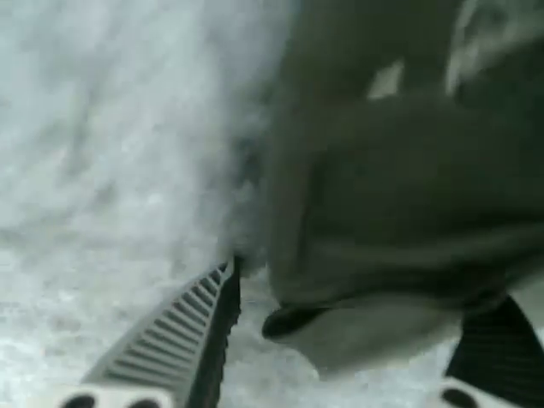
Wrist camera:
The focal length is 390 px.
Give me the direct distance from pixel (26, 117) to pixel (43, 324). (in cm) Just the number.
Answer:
9.8
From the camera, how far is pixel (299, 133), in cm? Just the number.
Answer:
9.0
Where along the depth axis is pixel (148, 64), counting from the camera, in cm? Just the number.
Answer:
8.8
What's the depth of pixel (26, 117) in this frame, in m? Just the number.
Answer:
0.101
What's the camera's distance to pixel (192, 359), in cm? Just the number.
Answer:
8.5
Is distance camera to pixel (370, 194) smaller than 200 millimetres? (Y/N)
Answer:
Y
